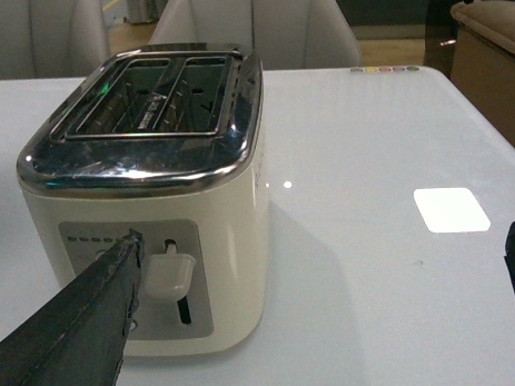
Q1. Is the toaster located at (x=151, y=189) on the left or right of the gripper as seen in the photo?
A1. left

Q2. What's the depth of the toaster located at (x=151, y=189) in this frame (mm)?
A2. 245 mm, roughly.

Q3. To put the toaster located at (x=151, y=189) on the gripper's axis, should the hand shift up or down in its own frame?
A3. The gripper should go down.

